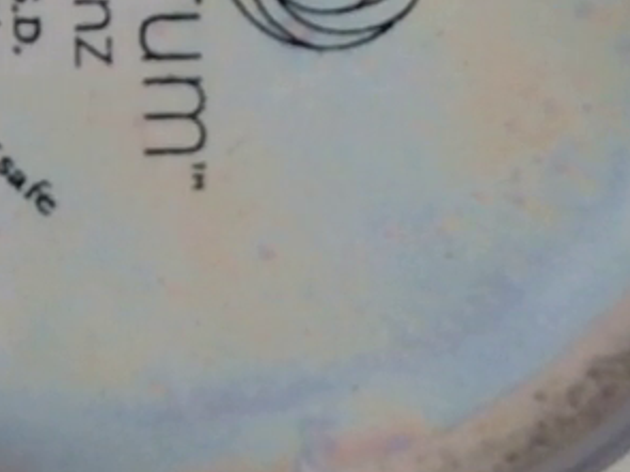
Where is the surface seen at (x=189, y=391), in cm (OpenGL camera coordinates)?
(-0.9, -1.1, -6.6)

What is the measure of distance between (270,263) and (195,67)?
0.051ft

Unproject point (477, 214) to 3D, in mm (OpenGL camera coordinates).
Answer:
(11, 2, -69)

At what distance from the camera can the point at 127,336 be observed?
0.067 meters

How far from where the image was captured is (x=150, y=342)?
0.067 meters

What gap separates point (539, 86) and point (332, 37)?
1.5 cm

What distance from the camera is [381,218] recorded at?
6.8 centimetres

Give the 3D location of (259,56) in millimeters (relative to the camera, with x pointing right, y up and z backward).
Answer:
(-4, 13, -68)

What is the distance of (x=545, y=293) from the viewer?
6.8cm

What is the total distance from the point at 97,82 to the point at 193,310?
1.8cm

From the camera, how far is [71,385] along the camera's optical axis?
0.066 m

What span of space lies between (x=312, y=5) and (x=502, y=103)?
1.5cm

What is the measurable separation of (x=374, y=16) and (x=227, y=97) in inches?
0.49

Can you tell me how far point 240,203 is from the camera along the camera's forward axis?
0.222 ft

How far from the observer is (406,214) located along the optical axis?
6.9 centimetres

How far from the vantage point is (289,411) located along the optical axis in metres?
0.066

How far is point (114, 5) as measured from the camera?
6.7 centimetres
